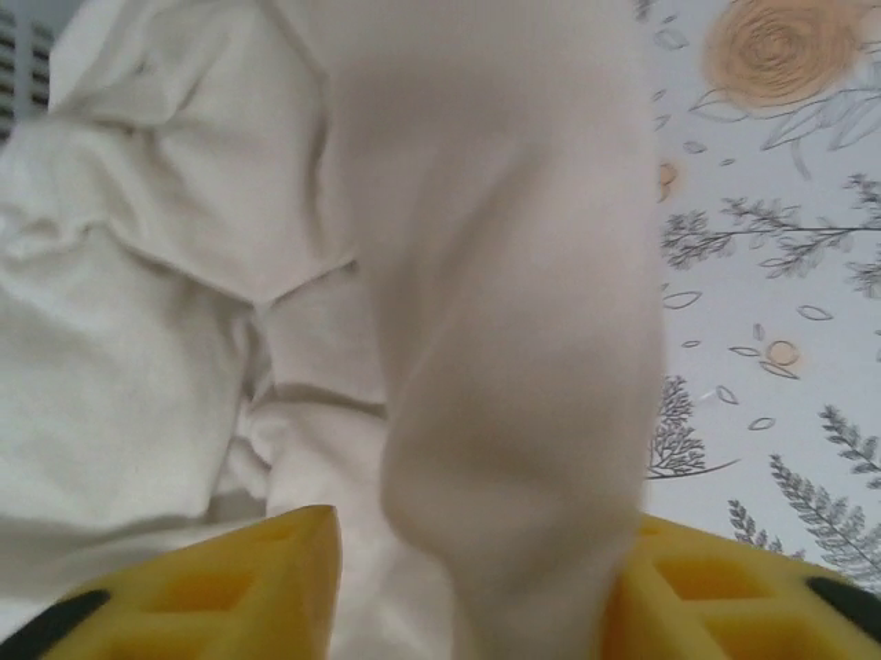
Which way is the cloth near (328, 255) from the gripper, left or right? Left.
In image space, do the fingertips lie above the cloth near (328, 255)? No.
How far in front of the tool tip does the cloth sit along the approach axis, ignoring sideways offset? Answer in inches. About 3.2 inches.
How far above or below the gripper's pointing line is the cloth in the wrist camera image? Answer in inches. Up: 0.9 inches.
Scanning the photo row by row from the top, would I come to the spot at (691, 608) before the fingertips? No.
